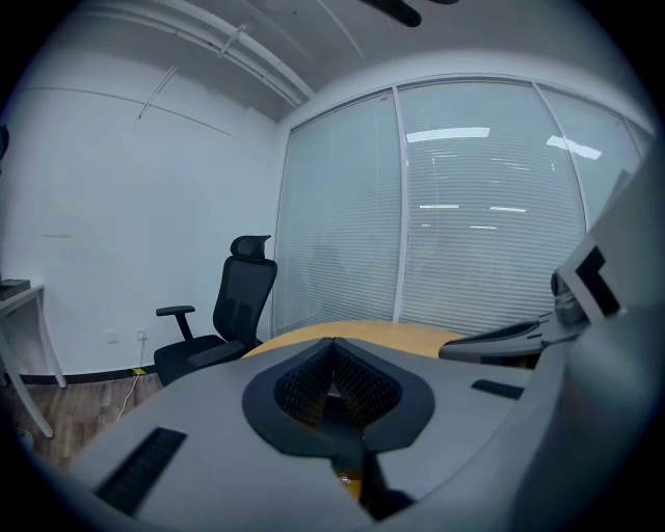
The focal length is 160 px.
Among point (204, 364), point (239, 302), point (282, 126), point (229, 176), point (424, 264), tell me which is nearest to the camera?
point (204, 364)

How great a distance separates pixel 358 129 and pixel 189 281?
1.737 m

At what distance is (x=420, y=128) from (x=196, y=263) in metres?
1.845

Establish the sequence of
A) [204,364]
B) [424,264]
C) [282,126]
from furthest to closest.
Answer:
[282,126]
[424,264]
[204,364]

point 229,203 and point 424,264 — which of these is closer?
point 424,264

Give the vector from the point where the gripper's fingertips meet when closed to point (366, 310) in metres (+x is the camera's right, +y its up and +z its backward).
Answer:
(0.195, -0.227, -0.813)

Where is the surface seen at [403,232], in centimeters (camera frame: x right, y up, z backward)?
(37.9, 17.3, -79.0)

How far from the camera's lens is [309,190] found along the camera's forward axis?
119.3cm

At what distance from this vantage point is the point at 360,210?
0.953 metres

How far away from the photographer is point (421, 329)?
67.6cm

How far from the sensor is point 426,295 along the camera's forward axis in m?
0.738

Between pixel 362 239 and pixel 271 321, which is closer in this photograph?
pixel 362 239

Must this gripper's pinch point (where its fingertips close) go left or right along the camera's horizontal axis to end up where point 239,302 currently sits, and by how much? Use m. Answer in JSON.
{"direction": "left", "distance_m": 0.566}

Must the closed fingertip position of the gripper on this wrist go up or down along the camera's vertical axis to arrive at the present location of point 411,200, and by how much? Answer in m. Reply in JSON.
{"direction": "up", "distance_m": 0.409}

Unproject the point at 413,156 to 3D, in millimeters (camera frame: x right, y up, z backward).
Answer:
(471, 638, -758)

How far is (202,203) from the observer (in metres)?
0.999

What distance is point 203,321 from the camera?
1.042m

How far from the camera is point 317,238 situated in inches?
44.72

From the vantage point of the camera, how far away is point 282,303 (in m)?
1.356

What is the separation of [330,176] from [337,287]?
0.815 metres

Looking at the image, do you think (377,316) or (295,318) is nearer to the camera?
(377,316)

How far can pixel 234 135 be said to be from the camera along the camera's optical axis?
1107 millimetres

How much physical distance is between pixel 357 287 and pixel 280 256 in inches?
30.86

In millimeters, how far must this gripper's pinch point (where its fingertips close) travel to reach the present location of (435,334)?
748

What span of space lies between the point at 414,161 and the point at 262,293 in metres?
1.141

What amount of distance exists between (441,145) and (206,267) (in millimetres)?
1835

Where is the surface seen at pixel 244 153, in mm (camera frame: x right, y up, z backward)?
(-860, 1085, -1221)
